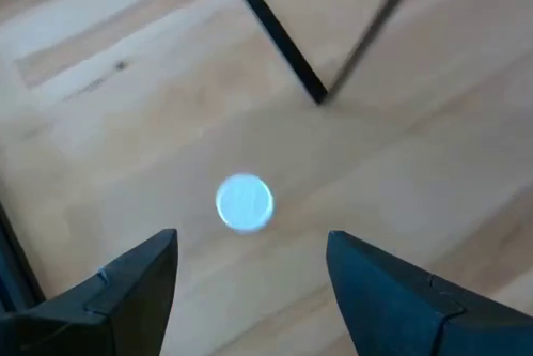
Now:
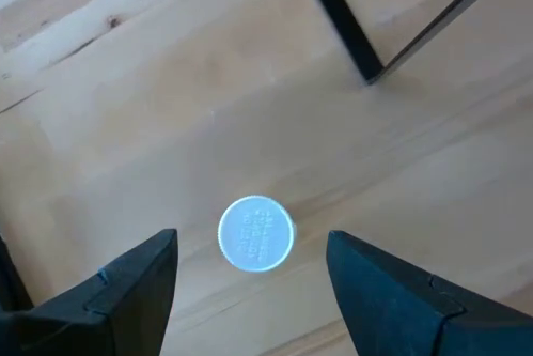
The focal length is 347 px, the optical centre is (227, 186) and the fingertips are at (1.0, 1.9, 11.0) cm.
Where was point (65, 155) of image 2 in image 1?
[78, 170]
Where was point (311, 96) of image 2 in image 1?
[277, 117]
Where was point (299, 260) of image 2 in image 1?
[278, 246]
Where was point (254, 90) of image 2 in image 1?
[234, 114]
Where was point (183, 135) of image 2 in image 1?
[178, 151]
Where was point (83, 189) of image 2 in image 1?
[94, 197]
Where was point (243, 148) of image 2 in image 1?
[226, 159]
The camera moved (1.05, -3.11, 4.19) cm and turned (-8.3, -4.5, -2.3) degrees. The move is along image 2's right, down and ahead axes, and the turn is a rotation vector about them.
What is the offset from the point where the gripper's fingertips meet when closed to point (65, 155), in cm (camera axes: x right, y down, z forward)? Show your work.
In image 1: (78, 170)
Lens distortion: small
With the camera's turn undone = (78, 170) rotated by (8.3, 4.5, 2.3) degrees = (109, 115)
Disparity in x = 109 - 65 = 44 px
Pixels from centre = 109 - 227 = -118 px
Depth = (focal length × move right - pixels from centre × move ahead) / disparity = (347 × 1.05 - (-118) × 4.19) / 44 = (364.35 - (-494.42)) / 44 = 858.77 / 44 = 19.5 cm
Right of the camera = (x - centre x) × depth / focal length = (65 - 227) × 19.5 / 347 = -9.1 cm
Down from the camera = (y - centre y) × depth / focal length = (155 - 186) × 19.5 / 347 = -1.7 cm
Offset = (right, down, depth) - fingertips = (-9.1, -1.7, 19.5) - (1.0, 1.9, 11.0) = (-10.1, -3.6, 8.5) cm
Between the fingers? no
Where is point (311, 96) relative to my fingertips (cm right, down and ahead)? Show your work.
In image 1: (277, 117)
Lens distortion: small
With the camera's turn undone = (277, 117) rotated by (8.3, 4.5, 2.3) degrees = (312, 64)
Disparity in y = 64 - 96 = -32 px
Pixels from centre = 64 - 186 = -122 px
Depth = (focal length × move down - pixels from centre × move ahead) / disparity = (347 × (-3.11) - (-122) × 4.19) / (-32) = (-1079.17 - (-511.18)) / (-32) = -567.99 / (-32) = 17.7 cm
Right of the camera = (x - centre x) × depth / focal length = (311 - 227) × 17.7 / 347 = 4.3 cm
Down from the camera = (y - centre y) × depth / focal length = (96 - 186) × 17.7 / 347 = -4.6 cm
Offset = (right, down, depth) - fingertips = (4.3, -4.6, 17.7) - (1.0, 1.9, 11.0) = (3.3, -6.5, 6.7) cm
Between the fingers? no
